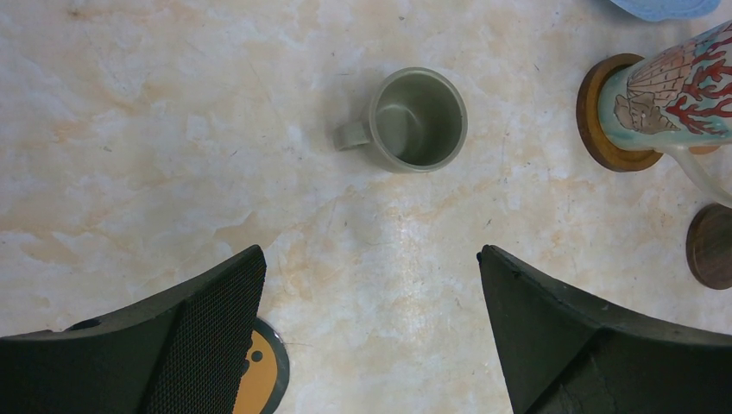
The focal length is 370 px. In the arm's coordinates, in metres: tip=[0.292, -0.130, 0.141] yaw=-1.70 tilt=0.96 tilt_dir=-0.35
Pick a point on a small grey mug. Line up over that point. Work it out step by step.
Small grey mug: at (410, 129)
Spot straight below the gripper: (320, 243)
Offset right in the picture ≈ 0.066 m
Offset up in the picture ≈ 0.084 m
Picture right, in the arm's axes = (cos(yaw), sin(yaw)) = (cos(-1.70), sin(-1.70)) = (-0.129, -0.992)
Picture up, in the arm's axes = (-sin(yaw), cos(yaw)) = (0.992, -0.129)
Move = offset right × picture right + offset up × picture up = 0.066 × (-0.129, -0.992) + 0.084 × (0.992, -0.129) = (0.075, -0.076) m
New position = tip + move = (0.292, -0.130) + (0.075, -0.076) = (0.367, -0.206) m
Length of the move = √(0.075² + (-0.076)²) = 0.107 m
Lined up before the move (within 0.02 m)? 0.107 ≥ 0.02, so no
